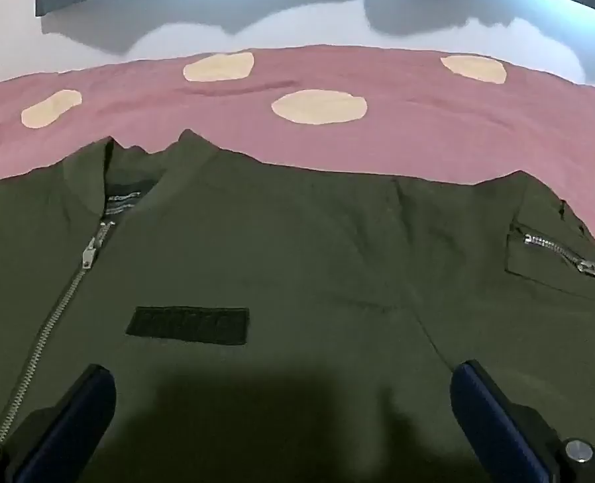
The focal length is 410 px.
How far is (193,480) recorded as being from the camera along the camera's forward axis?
0.143 m

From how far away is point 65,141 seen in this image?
0.415 meters

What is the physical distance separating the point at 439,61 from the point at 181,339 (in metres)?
0.533

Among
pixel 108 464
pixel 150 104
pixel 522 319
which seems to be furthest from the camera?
pixel 150 104

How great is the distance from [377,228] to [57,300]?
20.5cm

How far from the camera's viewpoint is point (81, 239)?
264 millimetres

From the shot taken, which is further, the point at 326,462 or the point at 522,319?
the point at 522,319

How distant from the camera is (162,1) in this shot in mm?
716

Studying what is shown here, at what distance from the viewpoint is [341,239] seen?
0.813ft

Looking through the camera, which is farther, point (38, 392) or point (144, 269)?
point (144, 269)

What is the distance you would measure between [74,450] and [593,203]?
1.321 ft

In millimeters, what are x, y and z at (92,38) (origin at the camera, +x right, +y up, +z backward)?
(-458, 462, -760)

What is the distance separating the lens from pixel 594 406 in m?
0.147

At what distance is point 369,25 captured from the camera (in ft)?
2.398

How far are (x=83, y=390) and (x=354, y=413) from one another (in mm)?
114

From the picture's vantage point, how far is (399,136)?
387 mm

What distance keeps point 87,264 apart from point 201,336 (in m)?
0.107

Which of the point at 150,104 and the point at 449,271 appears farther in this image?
the point at 150,104

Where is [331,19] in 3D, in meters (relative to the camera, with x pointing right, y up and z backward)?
(0.070, 0.442, -0.730)

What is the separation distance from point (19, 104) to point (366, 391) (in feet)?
2.176

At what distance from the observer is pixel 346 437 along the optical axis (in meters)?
0.155

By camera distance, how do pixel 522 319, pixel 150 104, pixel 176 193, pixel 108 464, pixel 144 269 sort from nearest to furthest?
pixel 108 464, pixel 522 319, pixel 144 269, pixel 176 193, pixel 150 104

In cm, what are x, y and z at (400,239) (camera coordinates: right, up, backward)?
(6.2, 0.2, -24.3)
